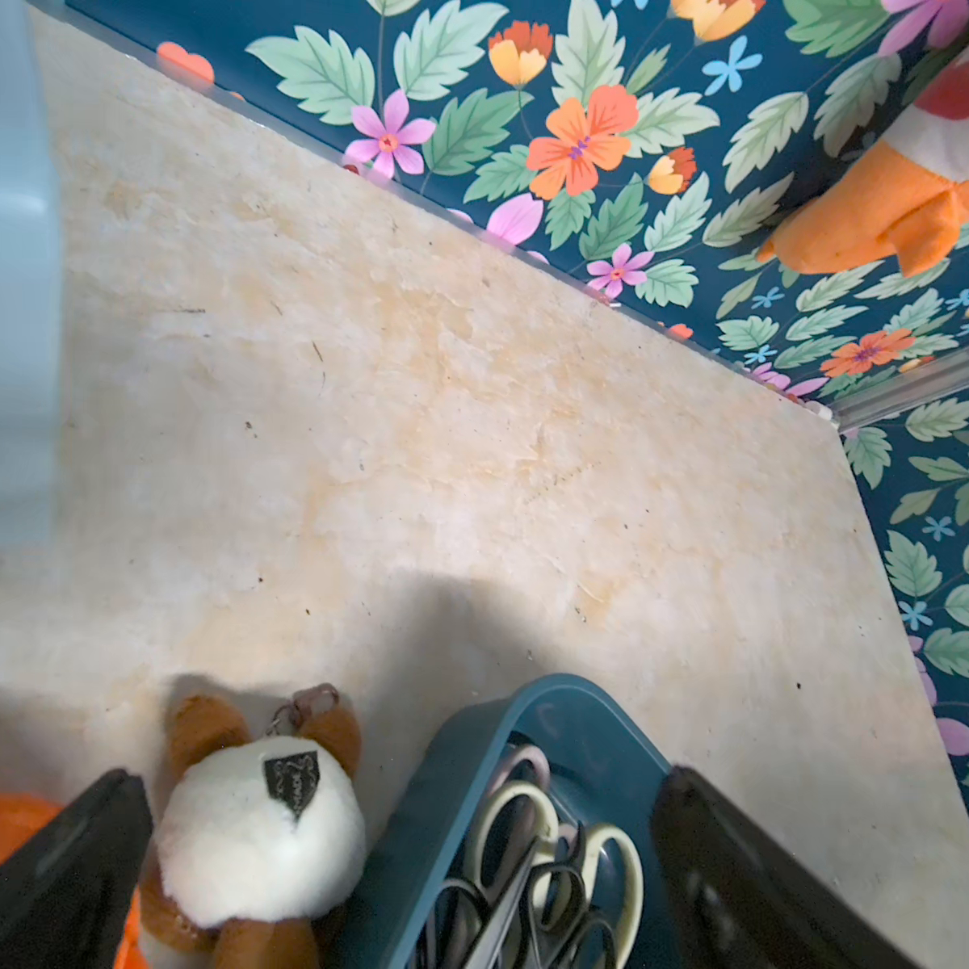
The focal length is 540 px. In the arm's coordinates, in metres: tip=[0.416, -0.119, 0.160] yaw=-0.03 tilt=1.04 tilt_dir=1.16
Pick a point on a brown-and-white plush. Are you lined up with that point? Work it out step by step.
Brown-and-white plush: at (261, 827)
Where the gripper would land if lowered straight down: (231, 785)
Gap right in the image ≈ 0.010 m
Gap up in the image ≈ -0.012 m
Image right, in the arm's axes = (cos(yaw), sin(yaw)) = (cos(-0.03), sin(-0.03)) = (1.000, -0.030)
Image up, in the arm's axes = (-sin(yaw), cos(yaw)) = (0.030, 1.000)
Move = gap right · image right + gap up · image up = 0.010 · (1.000, -0.030) + (-0.012) · (0.030, 1.000) = (0.010, -0.012) m
Goal = tip + move = (0.416, -0.119) + (0.010, -0.012) = (0.426, -0.131) m
Distance to move = √(0.010² + (-0.012)²) = 0.016 m
Lined up (within 0.02 m)? 0.016 < 0.02, so yes
